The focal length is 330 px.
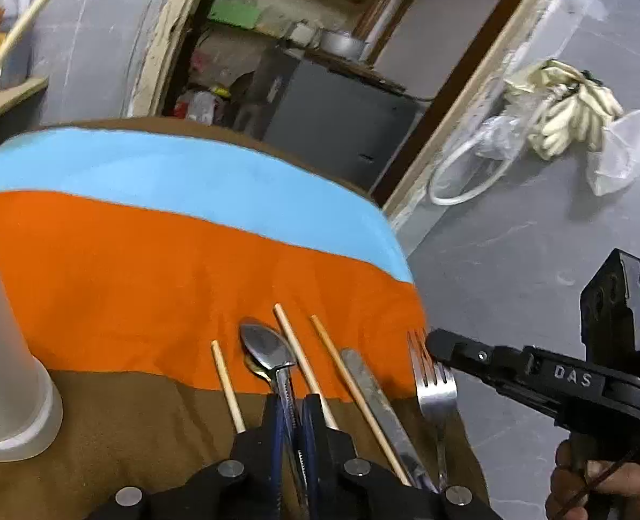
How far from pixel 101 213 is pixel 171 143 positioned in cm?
15.0

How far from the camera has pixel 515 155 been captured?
0.660 meters

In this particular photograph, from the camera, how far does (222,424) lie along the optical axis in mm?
160

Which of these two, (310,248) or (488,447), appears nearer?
(310,248)

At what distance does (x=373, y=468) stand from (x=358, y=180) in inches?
49.72

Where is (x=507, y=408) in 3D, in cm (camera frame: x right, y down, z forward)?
(42.6, 30.4, 59.1)

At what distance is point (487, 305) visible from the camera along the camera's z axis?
725 mm

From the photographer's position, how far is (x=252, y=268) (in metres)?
0.262

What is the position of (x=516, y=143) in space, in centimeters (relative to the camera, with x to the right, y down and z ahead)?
(44.7, -28.5, 62.7)

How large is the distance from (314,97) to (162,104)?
49.0 cm

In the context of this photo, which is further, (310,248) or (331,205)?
(331,205)

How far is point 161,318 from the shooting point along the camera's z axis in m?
0.191

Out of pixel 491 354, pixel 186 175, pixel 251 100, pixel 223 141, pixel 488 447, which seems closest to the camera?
pixel 491 354

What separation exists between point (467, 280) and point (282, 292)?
26.81 inches

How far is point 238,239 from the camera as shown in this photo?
0.910 feet

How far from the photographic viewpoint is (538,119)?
1.862ft

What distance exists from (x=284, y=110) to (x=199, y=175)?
2.558 feet

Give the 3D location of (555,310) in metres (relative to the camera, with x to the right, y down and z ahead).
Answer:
(0.498, 0.080, 0.560)

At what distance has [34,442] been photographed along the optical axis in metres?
0.092

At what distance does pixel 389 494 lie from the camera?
5.9 cm

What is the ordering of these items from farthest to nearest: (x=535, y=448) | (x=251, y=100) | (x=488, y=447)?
(x=251, y=100) > (x=488, y=447) > (x=535, y=448)

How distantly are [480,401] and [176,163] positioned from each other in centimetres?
76.5
